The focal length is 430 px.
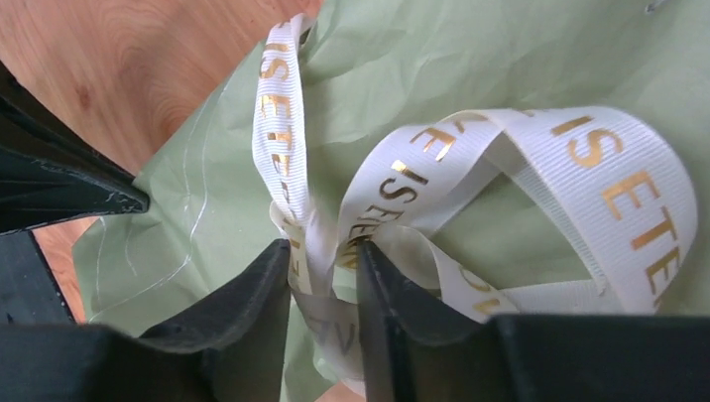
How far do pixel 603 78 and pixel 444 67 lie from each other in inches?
1.68

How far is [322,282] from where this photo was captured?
139 mm

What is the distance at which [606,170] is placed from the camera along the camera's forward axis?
10.8 centimetres

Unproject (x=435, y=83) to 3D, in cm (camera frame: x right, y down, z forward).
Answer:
(2.4, -3.5, 13.0)

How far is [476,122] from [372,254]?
0.154ft

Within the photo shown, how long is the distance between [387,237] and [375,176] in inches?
1.14

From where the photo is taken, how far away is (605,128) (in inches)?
4.37

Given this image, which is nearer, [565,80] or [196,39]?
[565,80]

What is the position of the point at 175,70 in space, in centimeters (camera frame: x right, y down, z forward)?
(-10.0, -7.2, 22.8)

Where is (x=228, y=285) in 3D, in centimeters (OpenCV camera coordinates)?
(-3.0, 2.0, 9.9)

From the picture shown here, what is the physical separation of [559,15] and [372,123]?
59 millimetres

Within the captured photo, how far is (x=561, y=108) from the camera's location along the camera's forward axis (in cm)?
11.9

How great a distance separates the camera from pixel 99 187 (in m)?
0.199

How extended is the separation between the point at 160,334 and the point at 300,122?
0.079m

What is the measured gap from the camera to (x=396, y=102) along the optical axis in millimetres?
135

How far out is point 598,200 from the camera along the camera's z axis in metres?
0.108

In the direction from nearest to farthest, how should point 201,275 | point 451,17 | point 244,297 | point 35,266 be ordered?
point 244,297 < point 451,17 < point 201,275 < point 35,266

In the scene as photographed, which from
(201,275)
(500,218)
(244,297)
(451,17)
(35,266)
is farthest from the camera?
(35,266)

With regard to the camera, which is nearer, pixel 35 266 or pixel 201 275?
pixel 201 275

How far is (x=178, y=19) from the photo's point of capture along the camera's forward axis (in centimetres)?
22.3

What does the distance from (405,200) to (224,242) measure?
0.327 feet

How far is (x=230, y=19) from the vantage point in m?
0.210

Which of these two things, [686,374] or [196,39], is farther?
[196,39]
